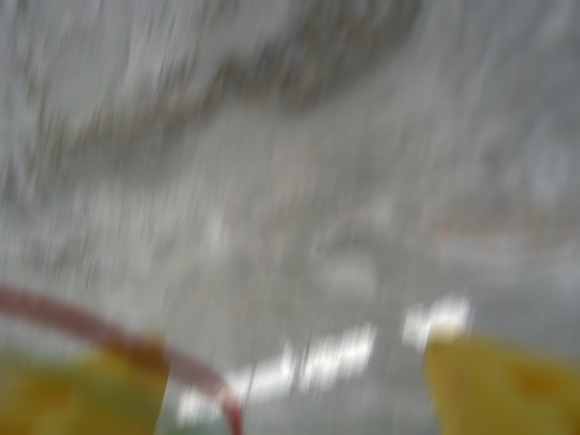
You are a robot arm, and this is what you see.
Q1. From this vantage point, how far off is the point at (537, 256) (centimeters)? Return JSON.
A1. {"value_cm": 16.2}

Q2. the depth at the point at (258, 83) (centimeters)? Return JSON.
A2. {"value_cm": 16.9}

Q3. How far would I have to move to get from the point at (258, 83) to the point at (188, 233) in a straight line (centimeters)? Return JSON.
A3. {"value_cm": 8.3}

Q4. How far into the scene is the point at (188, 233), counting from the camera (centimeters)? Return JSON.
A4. {"value_cm": 18.4}

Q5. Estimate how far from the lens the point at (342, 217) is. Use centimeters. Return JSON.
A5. {"value_cm": 17.2}

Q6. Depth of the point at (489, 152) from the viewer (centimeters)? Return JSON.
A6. {"value_cm": 15.9}

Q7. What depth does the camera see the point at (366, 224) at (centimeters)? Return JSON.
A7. {"value_cm": 17.1}

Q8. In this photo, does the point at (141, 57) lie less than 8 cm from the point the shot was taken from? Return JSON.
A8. {"value": false}

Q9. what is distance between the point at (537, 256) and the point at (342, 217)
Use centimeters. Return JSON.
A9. {"value_cm": 9.2}

